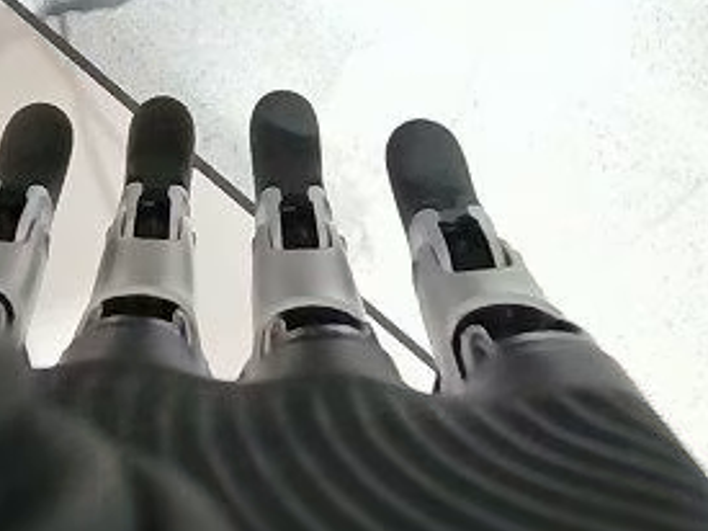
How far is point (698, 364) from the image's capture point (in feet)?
2.284

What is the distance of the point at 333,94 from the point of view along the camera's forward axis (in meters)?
0.577

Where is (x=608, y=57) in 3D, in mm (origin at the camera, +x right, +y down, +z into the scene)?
(171, -146, 603)

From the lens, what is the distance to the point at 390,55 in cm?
57.5

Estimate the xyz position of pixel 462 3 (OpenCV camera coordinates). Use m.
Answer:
(0.076, -0.179, 0.571)

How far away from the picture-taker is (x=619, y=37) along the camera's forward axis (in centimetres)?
59.9

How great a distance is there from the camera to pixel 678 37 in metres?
0.606

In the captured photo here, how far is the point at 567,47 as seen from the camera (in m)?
0.596

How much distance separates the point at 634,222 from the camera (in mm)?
651

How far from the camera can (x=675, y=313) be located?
68.0cm

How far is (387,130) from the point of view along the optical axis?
1.946ft
